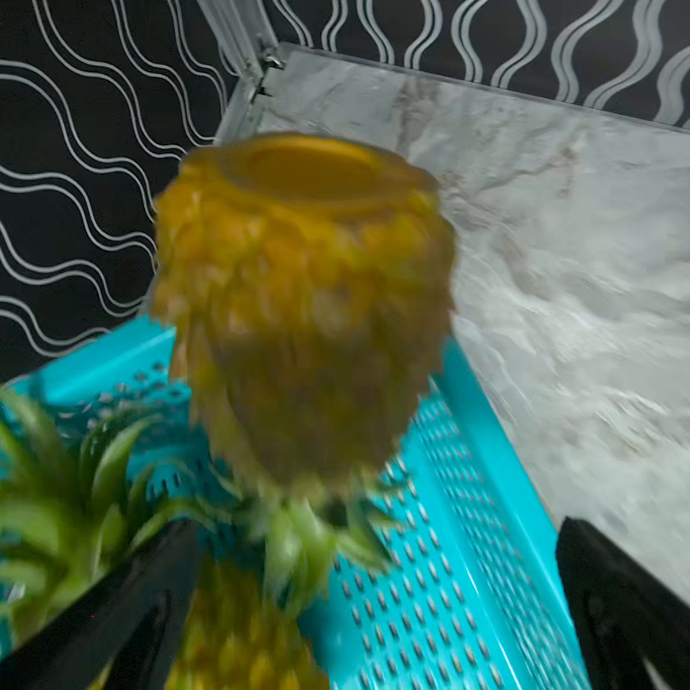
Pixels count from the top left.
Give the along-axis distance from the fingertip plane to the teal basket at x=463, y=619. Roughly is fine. 7 centimetres
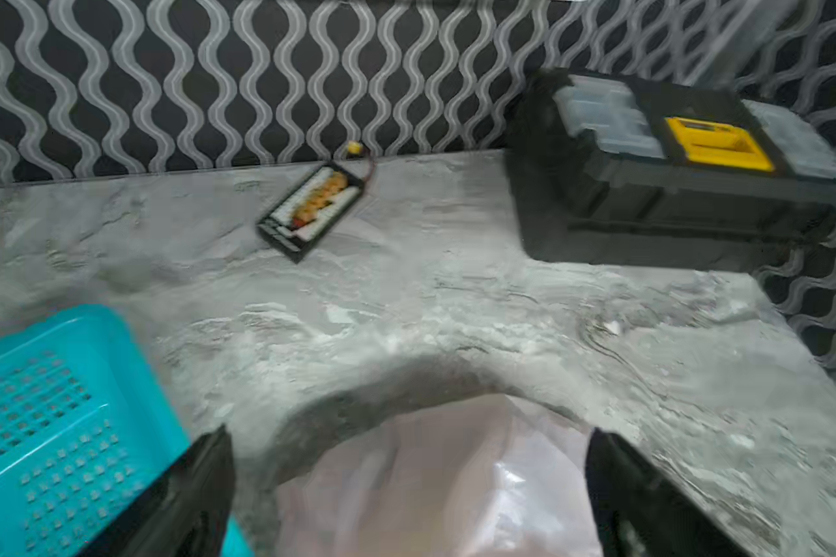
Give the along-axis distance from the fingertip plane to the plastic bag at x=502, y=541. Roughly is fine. 9 centimetres
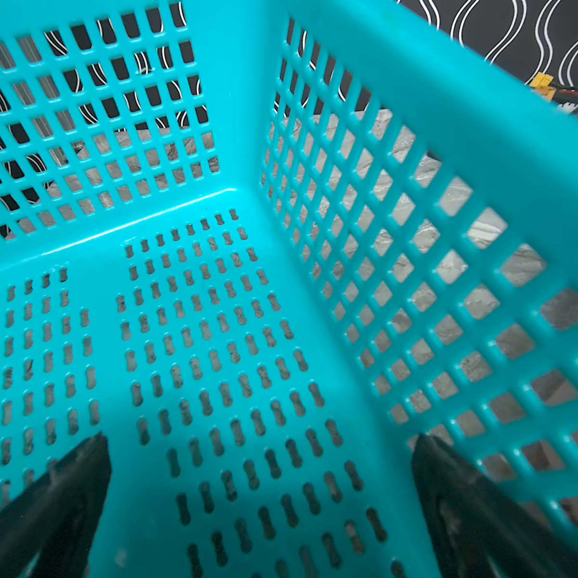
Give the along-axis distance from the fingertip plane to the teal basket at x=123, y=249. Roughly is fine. 12 centimetres
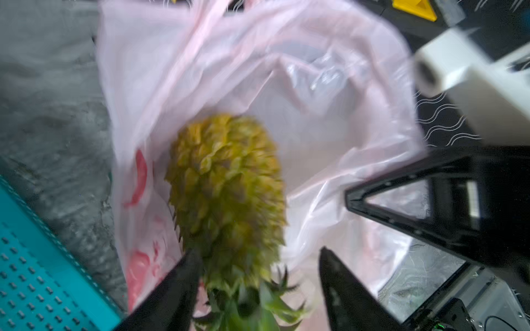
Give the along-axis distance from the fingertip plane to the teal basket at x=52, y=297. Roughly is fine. 6 centimetres
